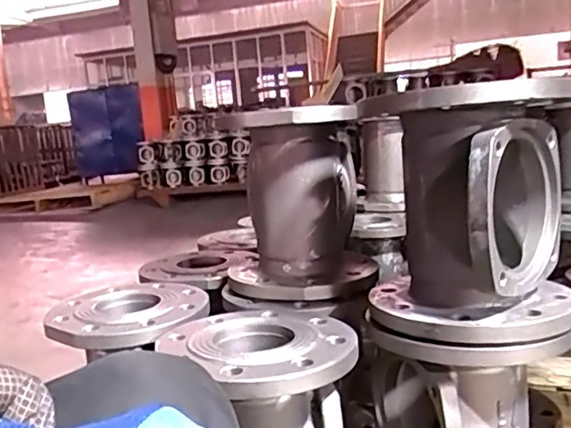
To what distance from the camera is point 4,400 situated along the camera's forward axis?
22.9 centimetres

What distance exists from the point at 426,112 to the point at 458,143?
6.0 centimetres

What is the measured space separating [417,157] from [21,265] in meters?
2.45

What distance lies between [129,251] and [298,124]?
7.058 ft

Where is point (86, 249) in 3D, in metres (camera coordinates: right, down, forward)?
(-1.006, 0.178, 2.795)

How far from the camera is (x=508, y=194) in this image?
58.0cm

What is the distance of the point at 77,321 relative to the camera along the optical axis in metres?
0.62

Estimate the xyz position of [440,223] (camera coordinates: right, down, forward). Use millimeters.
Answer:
(145, 9, 540)

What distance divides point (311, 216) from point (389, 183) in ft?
2.09

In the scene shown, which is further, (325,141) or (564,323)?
(325,141)

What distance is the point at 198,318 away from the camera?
626mm

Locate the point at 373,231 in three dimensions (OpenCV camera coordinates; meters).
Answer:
(0.163, 0.032, 1.061)

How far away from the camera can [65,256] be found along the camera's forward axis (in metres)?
2.63

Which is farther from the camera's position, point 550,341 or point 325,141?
point 325,141

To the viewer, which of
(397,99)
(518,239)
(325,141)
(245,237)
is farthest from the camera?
(245,237)

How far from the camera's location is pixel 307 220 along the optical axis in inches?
26.47

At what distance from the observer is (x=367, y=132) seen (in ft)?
3.96

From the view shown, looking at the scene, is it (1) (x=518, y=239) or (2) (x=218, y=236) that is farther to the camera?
(2) (x=218, y=236)

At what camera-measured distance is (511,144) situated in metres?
0.52

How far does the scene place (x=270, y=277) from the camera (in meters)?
0.69

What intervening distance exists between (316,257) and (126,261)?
6.560 feet

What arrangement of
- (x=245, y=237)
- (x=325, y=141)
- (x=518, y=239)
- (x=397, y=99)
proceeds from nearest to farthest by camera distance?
(x=397, y=99)
(x=518, y=239)
(x=325, y=141)
(x=245, y=237)

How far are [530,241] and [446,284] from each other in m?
0.09
